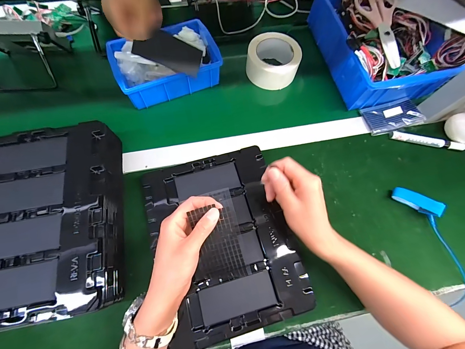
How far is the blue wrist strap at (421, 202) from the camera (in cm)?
39.2
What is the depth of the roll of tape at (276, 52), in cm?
48.5
